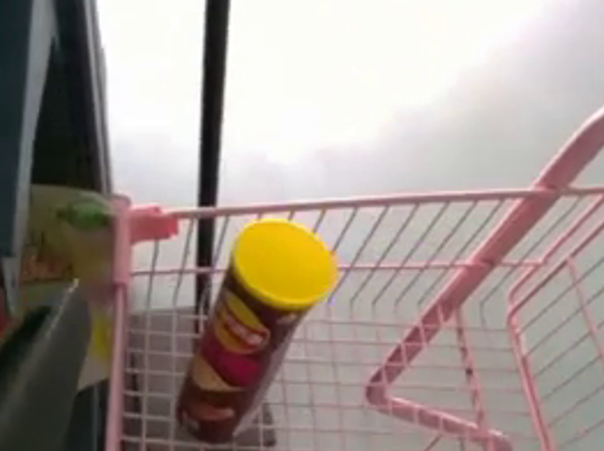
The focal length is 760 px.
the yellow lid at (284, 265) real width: 68 mm
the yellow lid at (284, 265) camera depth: 487 mm
